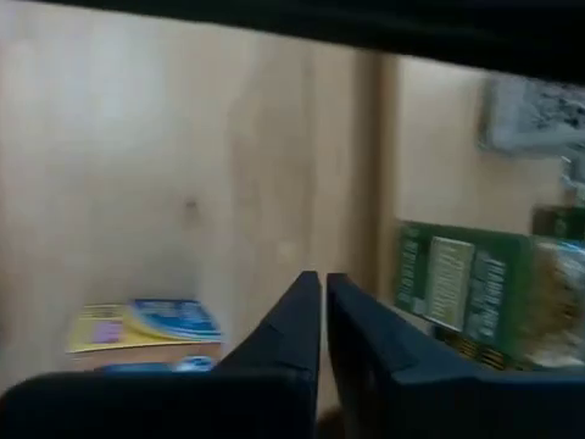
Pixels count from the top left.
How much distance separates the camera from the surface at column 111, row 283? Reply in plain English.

The surface at column 111, row 283 sits about 0.185 metres away.

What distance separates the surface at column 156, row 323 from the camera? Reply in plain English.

Depth: 0.158 metres.

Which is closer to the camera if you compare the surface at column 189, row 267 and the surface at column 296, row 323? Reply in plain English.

Should be the surface at column 296, row 323.

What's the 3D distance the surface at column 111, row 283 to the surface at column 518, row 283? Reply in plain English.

About 0.171 metres.

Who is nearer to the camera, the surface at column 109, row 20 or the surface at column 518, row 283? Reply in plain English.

The closer one is the surface at column 518, row 283.

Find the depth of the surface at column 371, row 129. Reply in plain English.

It's 0.240 metres away.

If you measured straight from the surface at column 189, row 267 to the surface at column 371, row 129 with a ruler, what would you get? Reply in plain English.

I get 0.134 metres.

